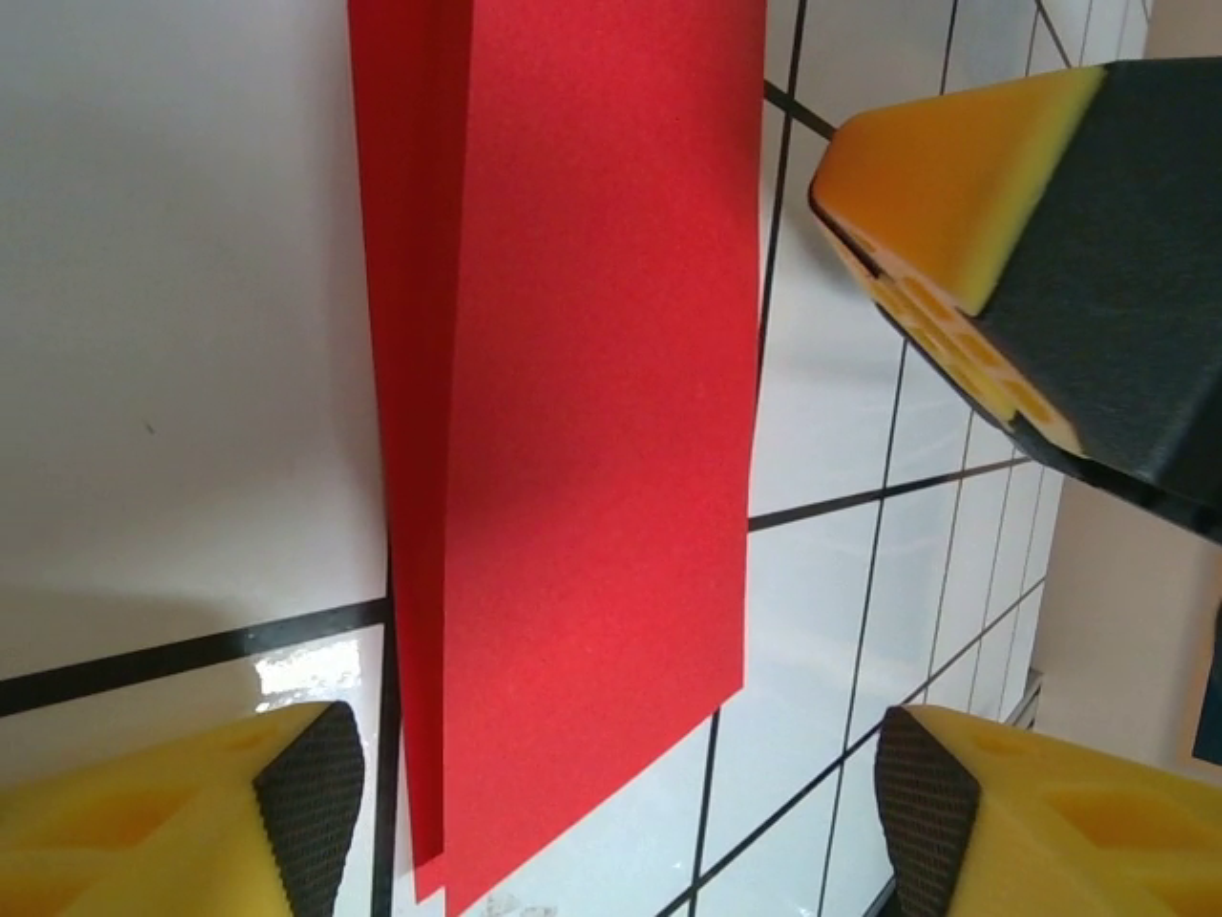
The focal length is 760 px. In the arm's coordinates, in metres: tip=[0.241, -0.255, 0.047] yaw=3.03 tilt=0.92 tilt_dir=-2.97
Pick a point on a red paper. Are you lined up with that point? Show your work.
Red paper: at (562, 161)
Spot straight below the gripper: (450, 660)
Offset right in the image ≈ 0.029 m
Offset up in the image ≈ 0.074 m
Image right, in the arm's axes = (cos(yaw), sin(yaw)) = (cos(3.03), sin(3.03)) = (-0.994, 0.111)
Image up, in the arm's axes = (-sin(yaw), cos(yaw)) = (-0.111, -0.994)
Move = offset right × image right + offset up × image up = 0.029 × (-0.994, 0.111) + 0.074 × (-0.111, -0.994) = (-0.037, -0.070) m
Goal = tip + move = (0.241, -0.255) + (-0.037, -0.070) = (0.204, -0.325) m
Length of the move = √((-0.037)² + (-0.070)²) = 0.079 m
Lined up (within 0.02 m)? 0.079 ≥ 0.02, so no
